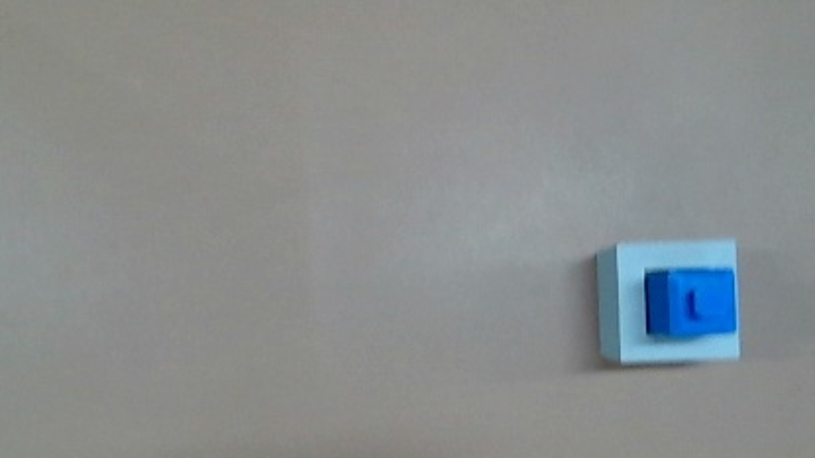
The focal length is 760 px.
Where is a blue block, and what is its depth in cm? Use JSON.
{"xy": [692, 303], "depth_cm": 51.5}
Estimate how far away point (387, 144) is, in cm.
66.3
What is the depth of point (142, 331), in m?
0.67
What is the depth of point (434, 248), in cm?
66.1
